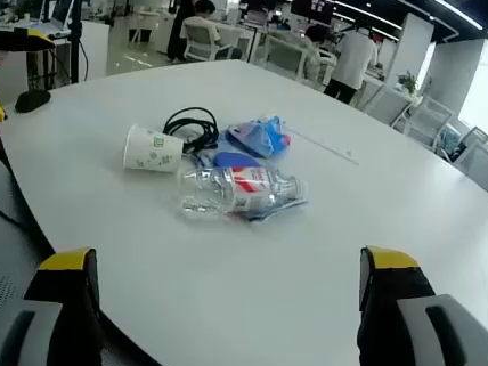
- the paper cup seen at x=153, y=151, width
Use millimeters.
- Approx. 59mm
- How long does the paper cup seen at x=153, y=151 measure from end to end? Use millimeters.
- Approx. 85mm
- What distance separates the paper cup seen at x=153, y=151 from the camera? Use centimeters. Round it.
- Approx. 33cm
